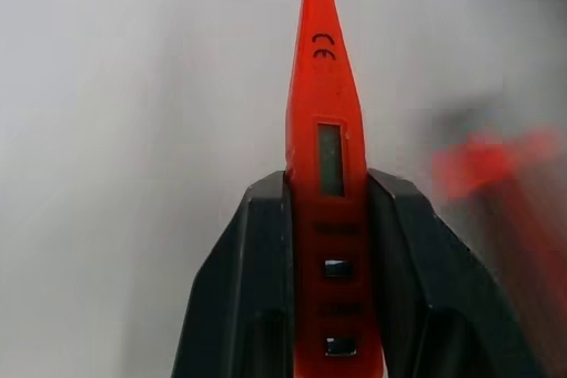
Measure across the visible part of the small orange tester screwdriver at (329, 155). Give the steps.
Real size ≈ 1.5 cm
Edges: (287, 158), (364, 154)
Size in pixels = √((364 − 287)² + (158 − 154)²) = 77 px
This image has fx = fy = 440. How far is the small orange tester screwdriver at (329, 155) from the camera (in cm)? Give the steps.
Depth = focal length × real size ÷ size in pixels = 440 × 1.5 ÷ 77 = 8.6 cm
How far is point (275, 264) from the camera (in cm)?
6.5
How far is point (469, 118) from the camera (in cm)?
14.5
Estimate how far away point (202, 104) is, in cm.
14.3
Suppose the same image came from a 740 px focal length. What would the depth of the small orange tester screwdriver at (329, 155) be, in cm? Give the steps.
Depth = focal length × real size ÷ size in pixels = 740 × 1.5 ÷ 77 = 14.4 cm
